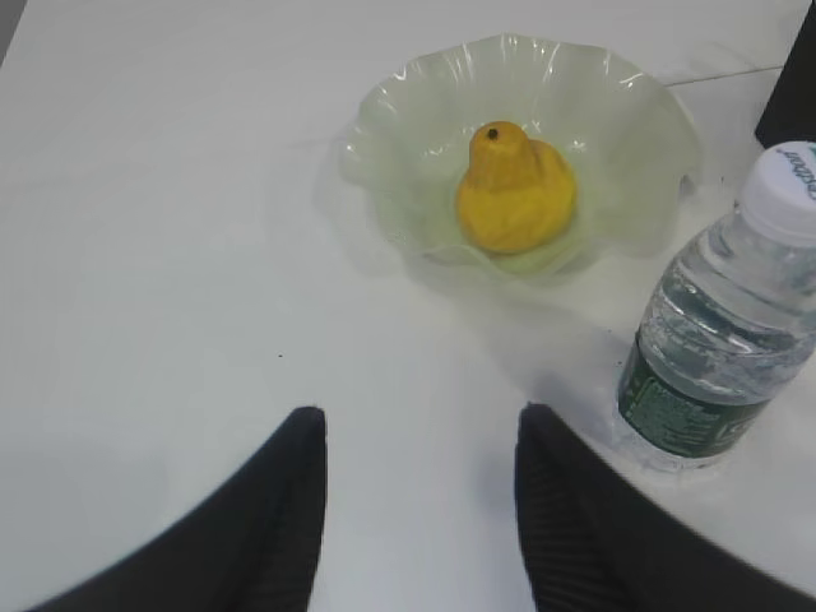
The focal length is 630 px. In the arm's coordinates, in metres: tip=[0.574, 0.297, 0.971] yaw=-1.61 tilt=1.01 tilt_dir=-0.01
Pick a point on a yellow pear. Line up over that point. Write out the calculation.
Yellow pear: pixel (515, 190)
Going straight down, the gripper lands: below the image
Error right in the image ≈ 0.050 m
Error up in the image ≈ 0.217 m
Image right, in the arm's axes = (cos(yaw), sin(yaw)) = (cos(-1.61), sin(-1.61)) = (-0.039, -0.999)
Image up, in the arm's axes = (-sin(yaw), cos(yaw)) = (0.999, -0.039)
Move = error right × image right + error up × image up = 0.050 × (-0.039, -0.999) + 0.217 × (0.999, -0.039) = (0.215, -0.058) m
New position = tip + move = (0.574, 0.297) + (0.215, -0.058) = (0.789, 0.239) m
Distance to move = √(0.215² + (-0.058)²) = 0.223 m
Already lined up (within 0.02 m)? 0.223 ≥ 0.02, so no
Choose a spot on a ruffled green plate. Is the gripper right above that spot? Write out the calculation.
Ruffled green plate: pixel (381, 116)
Going straight down, the gripper lands: below the image
Error right in the image ≈ -0.032 m
Error up in the image ≈ 0.308 m
Image right, in the arm's axes = (cos(yaw), sin(yaw)) = (cos(-1.61), sin(-1.61)) = (-0.039, -0.999)
Image up, in the arm's axes = (-sin(yaw), cos(yaw)) = (0.999, -0.039)
Move = error right × image right + error up × image up = -0.032 × (-0.039, -0.999) + 0.308 × (0.999, -0.039) = (0.309, 0.020) m
New position = tip + move = (0.574, 0.297) + (0.309, 0.020) = (0.883, 0.317) m
Distance to move = √(0.309² + 0.020²) = 0.310 m
Lined up (within 0.02 m)? 0.310 ≥ 0.02, so no
